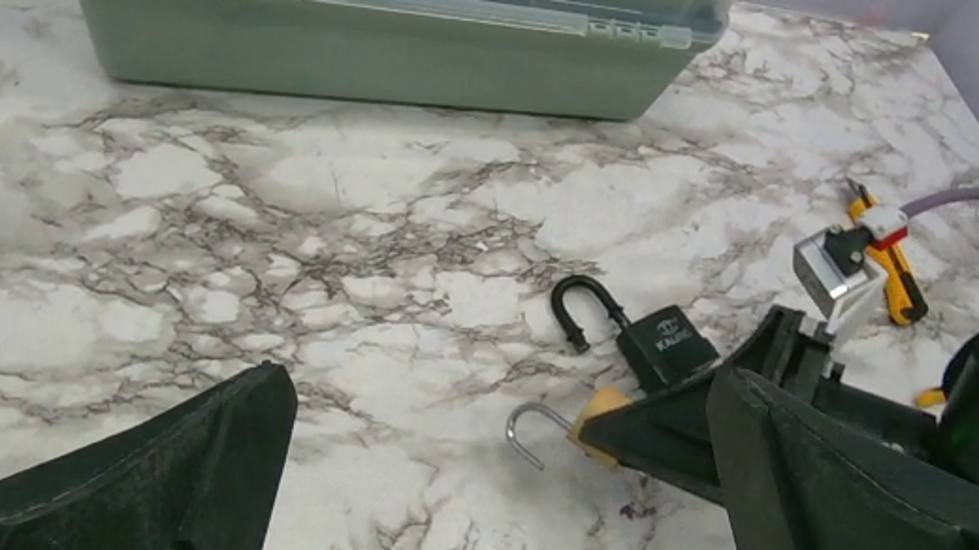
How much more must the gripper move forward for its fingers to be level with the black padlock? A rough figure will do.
200 millimeters.
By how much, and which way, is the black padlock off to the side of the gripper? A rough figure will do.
92 millimeters to the right.
